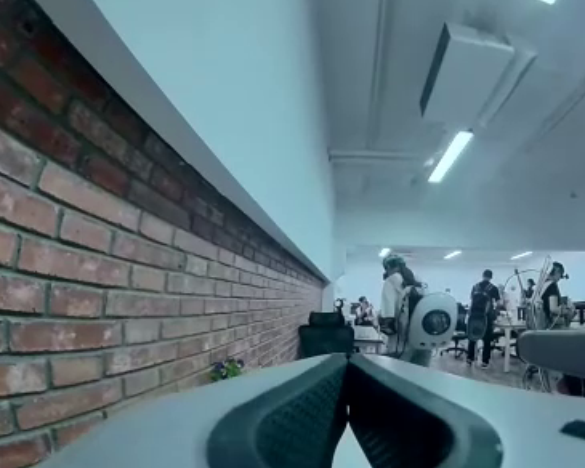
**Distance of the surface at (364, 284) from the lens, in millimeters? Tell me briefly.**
In camera coordinates, the surface at (364, 284) has a depth of 4393 mm.

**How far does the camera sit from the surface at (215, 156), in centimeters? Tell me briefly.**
From where the picture was taken, the surface at (215, 156) is about 54.7 cm away.

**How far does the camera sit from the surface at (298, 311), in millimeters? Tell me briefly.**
The estimated depth of the surface at (298, 311) from the camera is 2190 mm.

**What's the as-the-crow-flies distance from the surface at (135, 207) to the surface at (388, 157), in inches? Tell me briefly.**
Going straight from the surface at (135, 207) to the surface at (388, 157) covers 111.2 in.

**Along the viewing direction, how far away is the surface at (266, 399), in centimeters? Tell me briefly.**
The distance from the camera to the surface at (266, 399) is 6.8 cm.

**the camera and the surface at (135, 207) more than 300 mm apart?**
yep

